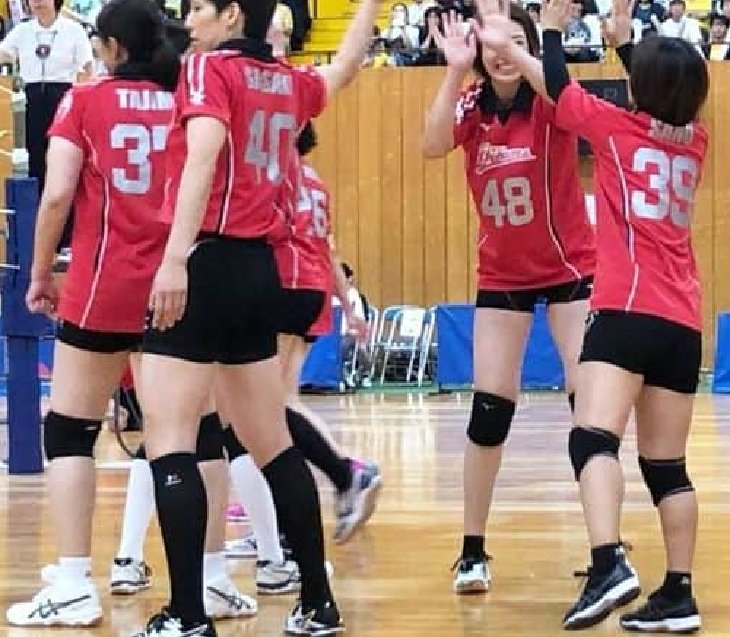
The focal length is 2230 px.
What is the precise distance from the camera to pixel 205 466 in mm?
7062

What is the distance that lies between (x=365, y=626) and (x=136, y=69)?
1793 mm

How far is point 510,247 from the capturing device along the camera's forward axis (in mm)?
7469

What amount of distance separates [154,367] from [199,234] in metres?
0.38

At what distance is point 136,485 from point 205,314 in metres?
1.53

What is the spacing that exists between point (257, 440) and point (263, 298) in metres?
0.44

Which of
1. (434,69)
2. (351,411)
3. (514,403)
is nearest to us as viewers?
(514,403)

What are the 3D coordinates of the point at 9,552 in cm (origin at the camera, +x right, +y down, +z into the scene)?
(-136, 90, 872)

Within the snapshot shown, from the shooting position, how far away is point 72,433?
6.77m

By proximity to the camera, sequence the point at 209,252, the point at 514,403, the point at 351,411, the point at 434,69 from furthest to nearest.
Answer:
the point at 434,69 → the point at 351,411 → the point at 514,403 → the point at 209,252

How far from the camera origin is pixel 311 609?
253 inches

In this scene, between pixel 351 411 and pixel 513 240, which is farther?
pixel 351 411

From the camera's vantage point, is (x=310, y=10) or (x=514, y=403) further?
(x=310, y=10)

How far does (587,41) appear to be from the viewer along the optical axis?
80.5ft

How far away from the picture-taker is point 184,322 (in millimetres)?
6062

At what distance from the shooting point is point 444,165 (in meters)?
24.8

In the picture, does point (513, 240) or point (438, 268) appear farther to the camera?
point (438, 268)

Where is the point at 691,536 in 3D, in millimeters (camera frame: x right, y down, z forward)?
(965, 647, 6579)

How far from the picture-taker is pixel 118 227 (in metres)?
6.72

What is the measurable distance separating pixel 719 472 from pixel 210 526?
18.2 feet

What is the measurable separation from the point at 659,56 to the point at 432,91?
18129mm

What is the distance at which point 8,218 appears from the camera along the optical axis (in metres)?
12.1

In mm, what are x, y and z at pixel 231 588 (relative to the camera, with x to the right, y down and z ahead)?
(-413, 837, 7029)
